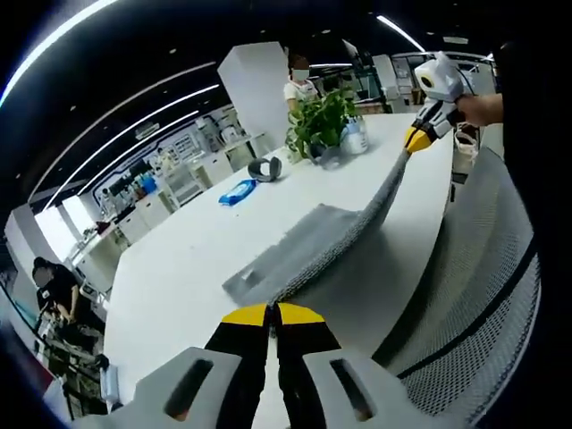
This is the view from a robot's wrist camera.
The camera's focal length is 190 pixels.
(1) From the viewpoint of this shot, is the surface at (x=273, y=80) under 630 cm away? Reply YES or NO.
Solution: YES
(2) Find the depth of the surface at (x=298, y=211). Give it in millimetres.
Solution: I'd estimate 552 mm.
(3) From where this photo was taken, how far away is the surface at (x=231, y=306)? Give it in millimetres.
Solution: 347 mm.
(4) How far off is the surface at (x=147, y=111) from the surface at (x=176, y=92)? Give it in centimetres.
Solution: Just about 90.9 cm.
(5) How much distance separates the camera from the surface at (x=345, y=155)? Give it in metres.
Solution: It's 0.795 m away.
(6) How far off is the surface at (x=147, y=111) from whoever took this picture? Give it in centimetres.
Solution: 339.0 cm, roughly.
